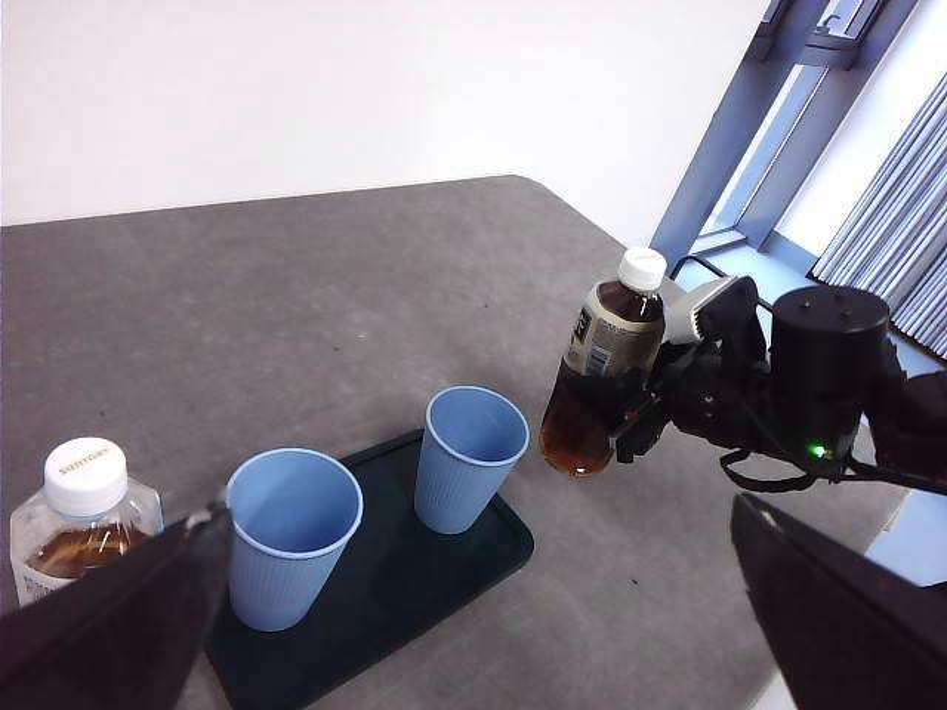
After mirroring the image top-to-bottom, which would appear higher, the cap at x=86, y=469 or the bottle at x=610, y=355?
Answer: The cap
If a detector's box slid from the bottle at x=610, y=355 onto the blue cup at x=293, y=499 by mistake, did it slide left or right?
Answer: Left
Panning a tight window horizontally from the blue cup toward the cap at x=86, y=469: is that a pan to the right or left?
Answer: Left
To put the bottle at x=610, y=355 on the opposite side of the cap at x=86, y=469 in the camera's view, should it be moved left or right?
Answer: Left
Suppose the bottle at x=610, y=355 and the cap at x=86, y=469 were aligned directly in front of the lens, one behind the other. Which would be hidden, the bottle at x=610, y=355 or the cap at x=86, y=469?
Answer: The bottle
Is it a mistake to try to cover the cap at x=86, y=469 with a cloth cut exactly to the outline of the bottle at x=610, y=355?
Answer: No
